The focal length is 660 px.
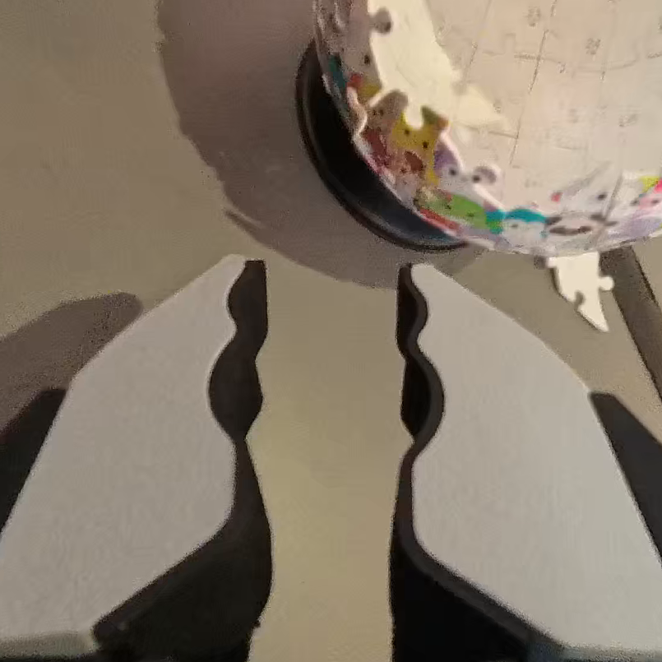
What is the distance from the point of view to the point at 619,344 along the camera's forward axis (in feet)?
0.871

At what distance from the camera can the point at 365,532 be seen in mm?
195

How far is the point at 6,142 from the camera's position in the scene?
17.0 cm

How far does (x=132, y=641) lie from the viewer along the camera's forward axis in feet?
0.209

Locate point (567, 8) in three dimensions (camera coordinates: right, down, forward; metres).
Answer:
(0.083, -0.113, 0.229)

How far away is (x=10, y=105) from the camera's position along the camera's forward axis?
0.566 feet

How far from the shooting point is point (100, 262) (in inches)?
6.90

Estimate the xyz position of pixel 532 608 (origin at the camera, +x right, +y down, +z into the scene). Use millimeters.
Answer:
(20, 27, 66)

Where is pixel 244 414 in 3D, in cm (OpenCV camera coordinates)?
(-1.4, 1.3, 10.5)

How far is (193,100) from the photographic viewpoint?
0.198 meters

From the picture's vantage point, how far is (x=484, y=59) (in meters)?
0.239

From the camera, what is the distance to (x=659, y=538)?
0.239ft
